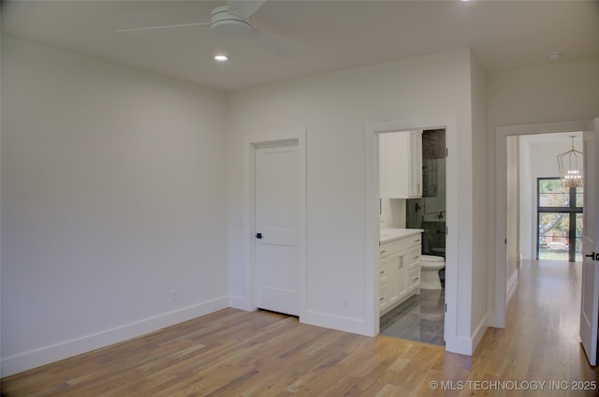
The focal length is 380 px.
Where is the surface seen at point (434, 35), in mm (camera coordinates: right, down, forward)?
(1081, -1305, 3057)

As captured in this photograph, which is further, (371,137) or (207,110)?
(207,110)

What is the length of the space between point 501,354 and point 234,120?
383 cm

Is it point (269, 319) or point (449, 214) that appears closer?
point (449, 214)

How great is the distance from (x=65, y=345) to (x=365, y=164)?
320 centimetres

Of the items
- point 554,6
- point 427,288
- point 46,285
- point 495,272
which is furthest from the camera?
point 427,288

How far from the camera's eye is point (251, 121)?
471 centimetres

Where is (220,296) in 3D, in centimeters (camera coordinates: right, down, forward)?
(-100, 123, 482)

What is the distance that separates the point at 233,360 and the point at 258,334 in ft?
2.11

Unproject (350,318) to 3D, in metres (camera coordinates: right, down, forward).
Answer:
(0.53, 1.24, 3.95)

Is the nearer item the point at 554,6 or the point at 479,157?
the point at 554,6

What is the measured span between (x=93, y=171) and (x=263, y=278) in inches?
89.1

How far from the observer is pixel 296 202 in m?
4.47

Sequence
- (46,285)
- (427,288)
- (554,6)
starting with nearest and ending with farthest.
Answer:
(554,6) → (46,285) → (427,288)

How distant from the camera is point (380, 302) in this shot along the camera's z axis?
14.2 ft

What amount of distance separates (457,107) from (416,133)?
2.52 metres

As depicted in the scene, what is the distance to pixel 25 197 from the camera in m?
3.12

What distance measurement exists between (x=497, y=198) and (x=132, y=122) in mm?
3934

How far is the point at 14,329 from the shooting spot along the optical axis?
120 inches

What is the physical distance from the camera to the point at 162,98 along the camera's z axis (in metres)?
4.17

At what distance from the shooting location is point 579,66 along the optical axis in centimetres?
368

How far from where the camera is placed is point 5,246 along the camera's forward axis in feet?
9.87

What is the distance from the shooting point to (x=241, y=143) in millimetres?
4801
